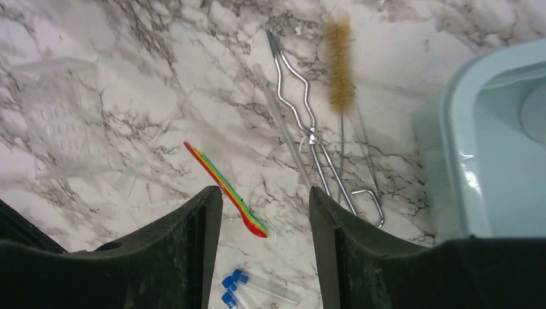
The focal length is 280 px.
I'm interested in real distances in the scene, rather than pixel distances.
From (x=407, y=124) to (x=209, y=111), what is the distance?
214 mm

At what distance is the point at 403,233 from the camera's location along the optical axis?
301 millimetres

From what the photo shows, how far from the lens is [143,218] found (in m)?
0.349

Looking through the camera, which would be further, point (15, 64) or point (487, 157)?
point (15, 64)

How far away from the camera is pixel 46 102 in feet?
1.149

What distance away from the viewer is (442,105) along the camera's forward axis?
154 mm

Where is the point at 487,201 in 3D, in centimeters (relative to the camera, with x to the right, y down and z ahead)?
(21.5, 4.6, 28.0)

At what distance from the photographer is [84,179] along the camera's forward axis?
14.00 inches

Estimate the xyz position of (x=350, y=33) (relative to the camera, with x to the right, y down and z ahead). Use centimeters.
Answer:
(7.8, -12.5, 28.4)

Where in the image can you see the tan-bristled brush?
(339, 64)

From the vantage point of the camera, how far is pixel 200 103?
0.319 m

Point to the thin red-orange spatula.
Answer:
(225, 189)

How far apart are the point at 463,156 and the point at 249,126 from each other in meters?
0.212

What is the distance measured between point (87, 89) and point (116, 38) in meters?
0.074

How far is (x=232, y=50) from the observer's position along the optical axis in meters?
0.305

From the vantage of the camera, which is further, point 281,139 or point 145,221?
point 145,221

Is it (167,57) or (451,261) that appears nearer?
(451,261)

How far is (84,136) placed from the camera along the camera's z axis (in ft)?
1.140

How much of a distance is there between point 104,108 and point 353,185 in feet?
1.013

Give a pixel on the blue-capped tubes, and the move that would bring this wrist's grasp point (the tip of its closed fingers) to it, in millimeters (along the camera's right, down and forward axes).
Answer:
[270,290], offset (1, 142, 185)
